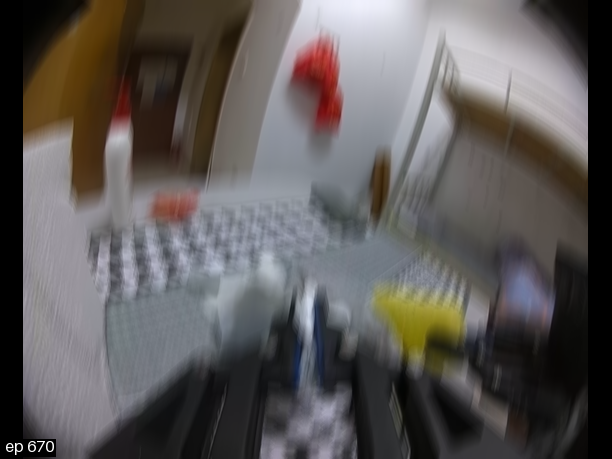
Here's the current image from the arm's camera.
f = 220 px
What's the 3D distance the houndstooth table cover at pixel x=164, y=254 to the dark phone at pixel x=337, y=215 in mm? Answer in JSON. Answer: {"answer_mm": 315}
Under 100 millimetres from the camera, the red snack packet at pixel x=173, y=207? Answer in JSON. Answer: {"answer": false}
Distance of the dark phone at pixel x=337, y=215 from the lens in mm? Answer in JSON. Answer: {"answer_mm": 424}
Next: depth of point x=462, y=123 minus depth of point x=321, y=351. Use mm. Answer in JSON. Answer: {"answer_mm": 1321}
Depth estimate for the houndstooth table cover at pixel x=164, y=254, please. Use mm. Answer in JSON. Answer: {"answer_mm": 223}
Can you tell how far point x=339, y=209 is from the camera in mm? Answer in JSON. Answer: {"answer_mm": 456}
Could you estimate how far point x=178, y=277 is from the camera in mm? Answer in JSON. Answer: {"answer_mm": 203}
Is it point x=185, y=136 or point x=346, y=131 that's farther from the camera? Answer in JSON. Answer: {"answer": "point x=185, y=136"}
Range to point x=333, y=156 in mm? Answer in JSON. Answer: {"answer_mm": 1674}
